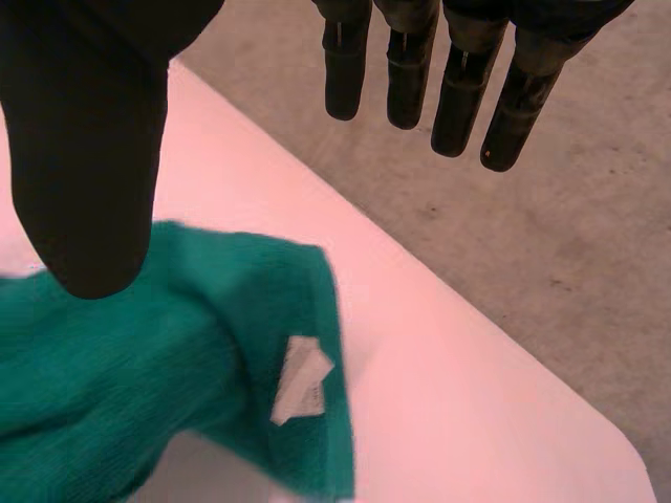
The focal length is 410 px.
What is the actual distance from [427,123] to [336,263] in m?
0.26

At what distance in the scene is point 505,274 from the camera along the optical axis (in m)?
0.61

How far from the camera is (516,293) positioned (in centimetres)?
60.8

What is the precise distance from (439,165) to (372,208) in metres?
0.13

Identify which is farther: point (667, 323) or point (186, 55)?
point (186, 55)

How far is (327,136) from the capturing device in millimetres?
677

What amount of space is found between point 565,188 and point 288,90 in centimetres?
44.6

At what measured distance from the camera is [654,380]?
55.7cm

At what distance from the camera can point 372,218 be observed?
26.65 inches

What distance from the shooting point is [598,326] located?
571mm

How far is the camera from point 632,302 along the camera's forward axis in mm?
545

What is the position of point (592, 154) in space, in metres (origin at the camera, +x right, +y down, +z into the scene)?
(0.333, -0.120, 0.523)

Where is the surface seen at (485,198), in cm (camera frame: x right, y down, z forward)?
(22.2, -7.1, 59.3)

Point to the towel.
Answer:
(126, 388)

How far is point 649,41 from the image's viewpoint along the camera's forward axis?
47.1cm

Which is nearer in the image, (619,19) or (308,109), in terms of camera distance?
(619,19)

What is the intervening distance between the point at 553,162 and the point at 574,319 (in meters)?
0.22
